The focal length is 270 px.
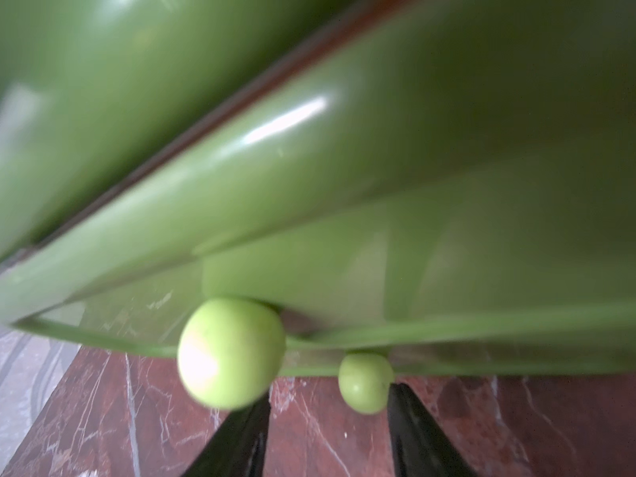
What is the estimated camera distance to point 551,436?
104 mm

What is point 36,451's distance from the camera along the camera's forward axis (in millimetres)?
337

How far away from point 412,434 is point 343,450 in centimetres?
9.8

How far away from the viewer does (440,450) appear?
62mm

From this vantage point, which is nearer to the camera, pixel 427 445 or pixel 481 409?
pixel 427 445

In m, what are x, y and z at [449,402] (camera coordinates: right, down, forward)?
(0.065, 0.075, 0.128)

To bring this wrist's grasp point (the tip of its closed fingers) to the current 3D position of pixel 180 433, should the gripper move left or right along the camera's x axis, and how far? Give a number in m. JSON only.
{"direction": "left", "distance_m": 0.114}

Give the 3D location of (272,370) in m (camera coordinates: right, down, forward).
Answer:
(-0.011, 0.030, 0.065)

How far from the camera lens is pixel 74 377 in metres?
0.375

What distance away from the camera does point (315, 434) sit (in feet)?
0.517

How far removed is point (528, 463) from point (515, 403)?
0.020 meters

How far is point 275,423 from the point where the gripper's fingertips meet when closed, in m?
0.106

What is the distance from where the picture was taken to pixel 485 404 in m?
0.120

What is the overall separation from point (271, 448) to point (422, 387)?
0.103 metres

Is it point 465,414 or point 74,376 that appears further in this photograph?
point 74,376

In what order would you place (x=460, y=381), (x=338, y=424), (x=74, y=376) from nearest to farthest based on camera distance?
1. (x=460, y=381)
2. (x=338, y=424)
3. (x=74, y=376)

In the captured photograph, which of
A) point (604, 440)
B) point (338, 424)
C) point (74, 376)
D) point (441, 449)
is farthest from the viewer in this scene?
point (74, 376)

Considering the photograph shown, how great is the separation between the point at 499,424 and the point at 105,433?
35.2 cm

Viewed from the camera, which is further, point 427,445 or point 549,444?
point 549,444

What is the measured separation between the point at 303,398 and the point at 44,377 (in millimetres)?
510

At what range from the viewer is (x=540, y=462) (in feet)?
0.337

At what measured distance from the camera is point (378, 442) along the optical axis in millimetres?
137

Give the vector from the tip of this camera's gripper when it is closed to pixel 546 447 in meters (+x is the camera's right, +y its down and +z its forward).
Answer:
(0.088, 0.027, 0.009)

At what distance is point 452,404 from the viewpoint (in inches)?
5.01

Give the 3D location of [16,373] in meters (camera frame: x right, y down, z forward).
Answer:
(-0.451, 0.189, 0.413)

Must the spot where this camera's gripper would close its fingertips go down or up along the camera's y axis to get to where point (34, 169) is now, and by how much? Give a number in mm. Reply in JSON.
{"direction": "up", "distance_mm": 63}

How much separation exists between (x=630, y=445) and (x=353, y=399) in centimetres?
10.1
